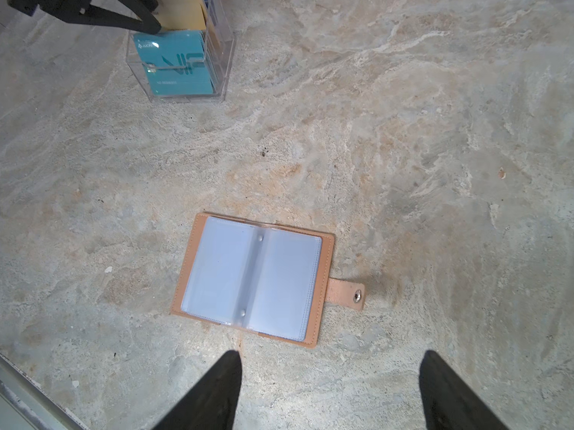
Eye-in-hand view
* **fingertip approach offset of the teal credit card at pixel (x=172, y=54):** 30 cm
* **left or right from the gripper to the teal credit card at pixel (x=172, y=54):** Left
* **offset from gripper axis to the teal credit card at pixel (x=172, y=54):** Left 18 cm, up 12 cm
